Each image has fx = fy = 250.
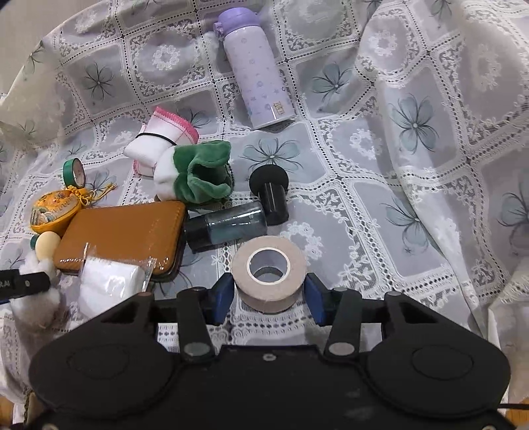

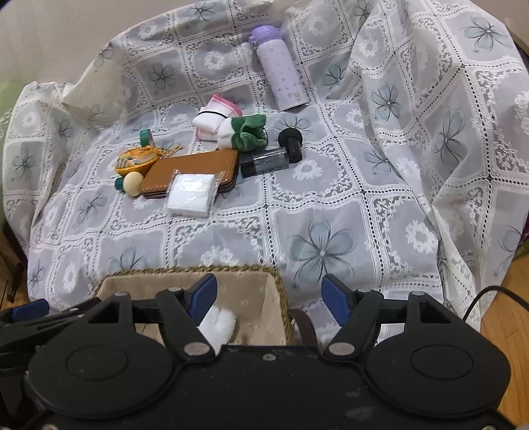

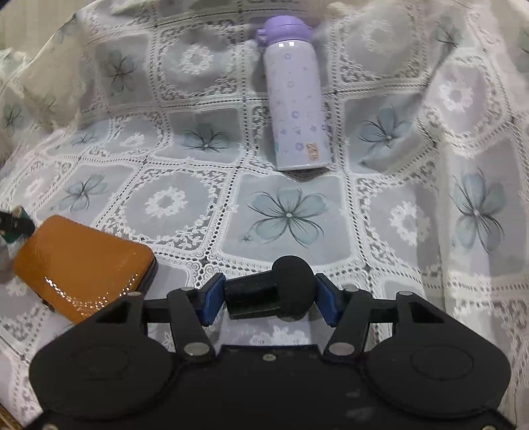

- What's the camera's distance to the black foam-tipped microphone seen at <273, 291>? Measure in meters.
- ~0.125 metres
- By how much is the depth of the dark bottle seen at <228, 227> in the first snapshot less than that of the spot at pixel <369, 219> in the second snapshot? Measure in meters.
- 0.065 metres
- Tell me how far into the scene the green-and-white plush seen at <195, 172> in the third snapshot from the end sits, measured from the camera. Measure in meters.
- ~0.214 metres
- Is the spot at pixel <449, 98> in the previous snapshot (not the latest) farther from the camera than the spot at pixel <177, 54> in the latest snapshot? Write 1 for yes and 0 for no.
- 0
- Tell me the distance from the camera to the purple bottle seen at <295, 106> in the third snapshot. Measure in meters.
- ~0.238 metres
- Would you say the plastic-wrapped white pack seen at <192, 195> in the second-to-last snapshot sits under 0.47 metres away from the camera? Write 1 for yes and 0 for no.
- 1
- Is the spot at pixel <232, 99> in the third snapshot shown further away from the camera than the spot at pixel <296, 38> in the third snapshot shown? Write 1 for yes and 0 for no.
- 1
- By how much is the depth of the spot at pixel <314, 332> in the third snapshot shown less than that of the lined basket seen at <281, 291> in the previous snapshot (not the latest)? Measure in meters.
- 0.094 metres
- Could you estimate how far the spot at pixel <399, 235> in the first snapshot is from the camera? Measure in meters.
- ~0.196 metres
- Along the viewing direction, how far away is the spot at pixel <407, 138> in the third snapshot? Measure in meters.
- ~0.225 metres
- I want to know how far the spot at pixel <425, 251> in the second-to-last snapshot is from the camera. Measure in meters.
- ~0.241 metres
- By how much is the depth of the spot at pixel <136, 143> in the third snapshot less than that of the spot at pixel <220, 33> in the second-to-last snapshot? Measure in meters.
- 0.087 metres
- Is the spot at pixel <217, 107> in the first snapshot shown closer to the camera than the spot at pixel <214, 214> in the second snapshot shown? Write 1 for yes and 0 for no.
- 0
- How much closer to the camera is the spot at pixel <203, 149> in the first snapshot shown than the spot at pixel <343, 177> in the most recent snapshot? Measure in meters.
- 0.046 metres
